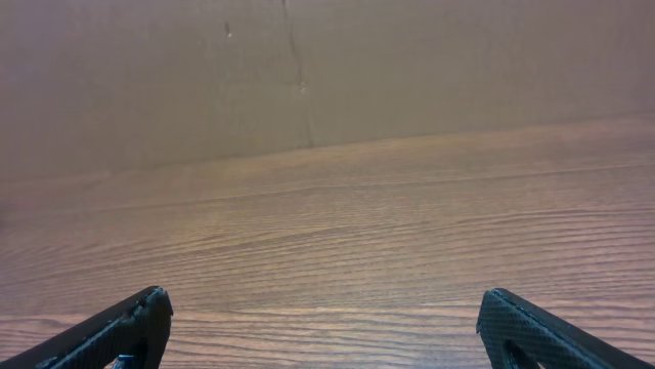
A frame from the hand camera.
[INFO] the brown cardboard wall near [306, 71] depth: 56.2 cm.
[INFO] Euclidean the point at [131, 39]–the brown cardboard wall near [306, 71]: 30.0 cm.
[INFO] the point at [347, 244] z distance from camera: 38.2 cm.
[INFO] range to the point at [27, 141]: 68.2 cm.
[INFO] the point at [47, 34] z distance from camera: 56.1 cm.
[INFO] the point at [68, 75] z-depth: 59.7 cm.
